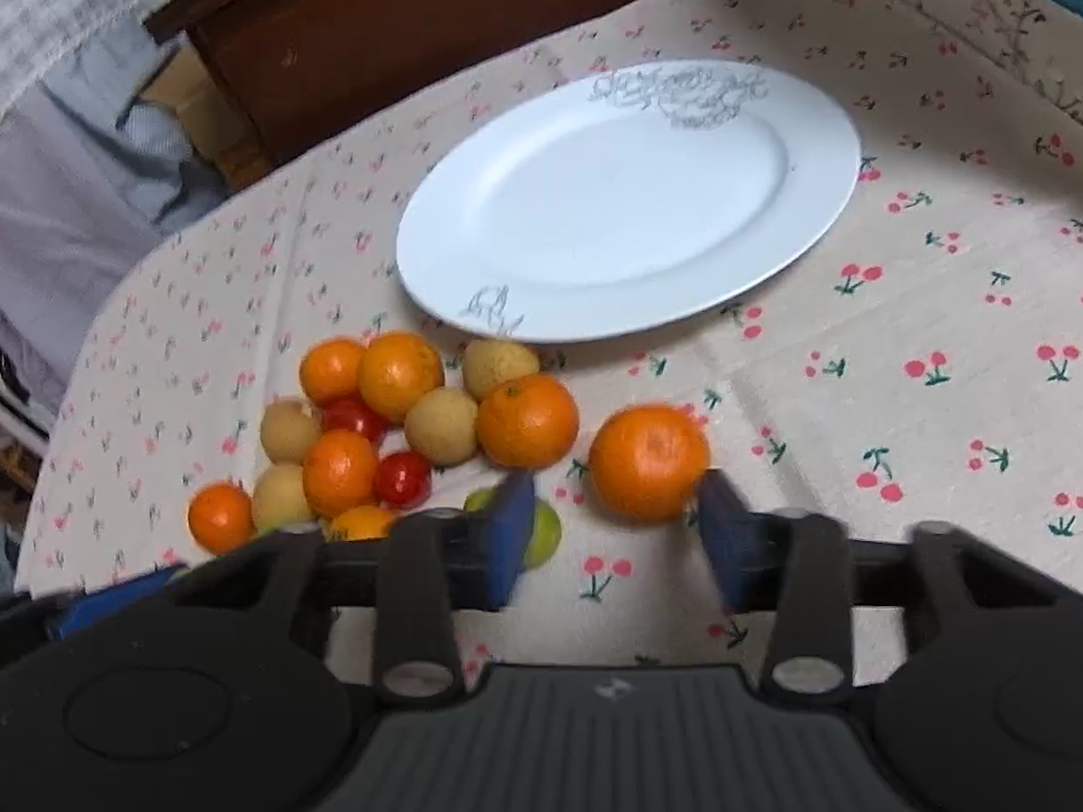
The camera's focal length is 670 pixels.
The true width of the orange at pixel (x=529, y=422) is 1.3 inches.
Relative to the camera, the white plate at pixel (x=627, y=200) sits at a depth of 11.2 inches.
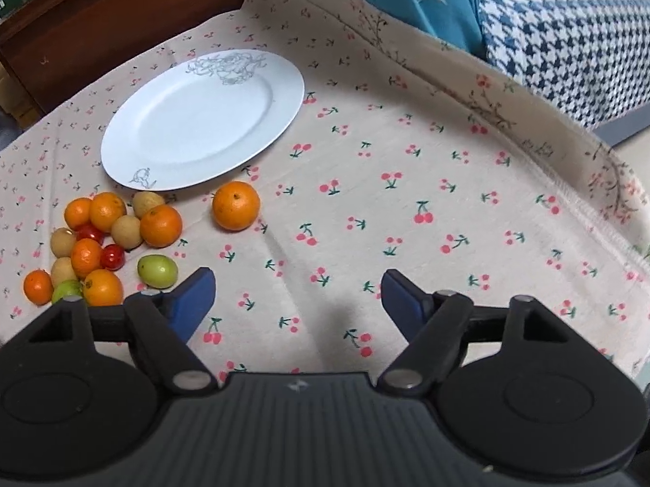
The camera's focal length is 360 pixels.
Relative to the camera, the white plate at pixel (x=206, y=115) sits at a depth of 13.0 inches.
